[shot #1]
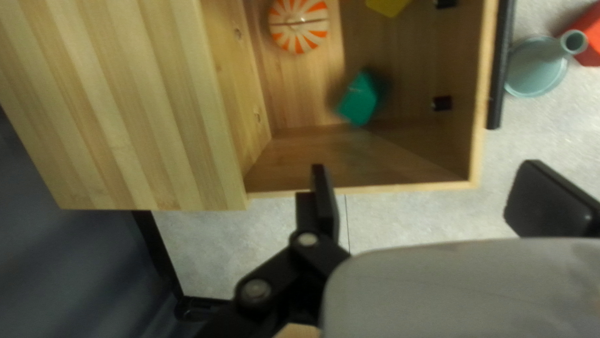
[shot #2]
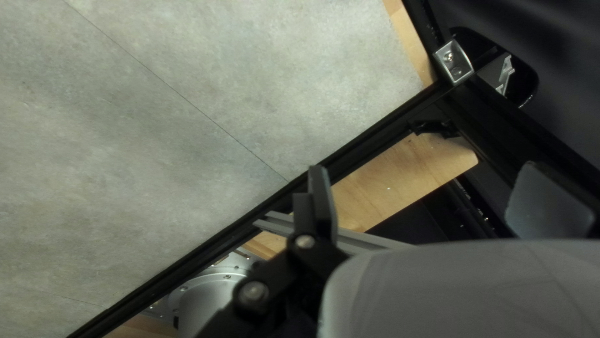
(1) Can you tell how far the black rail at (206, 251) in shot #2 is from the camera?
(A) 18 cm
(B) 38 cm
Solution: B
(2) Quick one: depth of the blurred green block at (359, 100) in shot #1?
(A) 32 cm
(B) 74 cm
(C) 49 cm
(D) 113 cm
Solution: A
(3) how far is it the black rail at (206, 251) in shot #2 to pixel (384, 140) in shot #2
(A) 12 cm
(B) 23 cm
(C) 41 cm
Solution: B
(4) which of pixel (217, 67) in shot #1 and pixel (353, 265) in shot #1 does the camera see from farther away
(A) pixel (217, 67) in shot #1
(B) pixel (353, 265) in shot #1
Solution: A
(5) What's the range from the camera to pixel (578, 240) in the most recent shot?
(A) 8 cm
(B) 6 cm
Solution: A
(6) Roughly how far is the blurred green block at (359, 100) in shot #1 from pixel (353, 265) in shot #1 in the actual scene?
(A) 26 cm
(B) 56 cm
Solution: A
